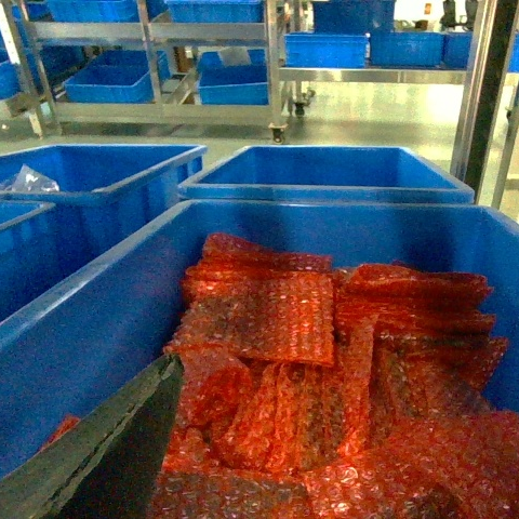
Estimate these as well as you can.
Question: How far is the blue bin seen at [102, 323] from the end of the gripper fingers?
A: 24.7cm
B: 5.8cm
C: 11.9cm
Answer: A

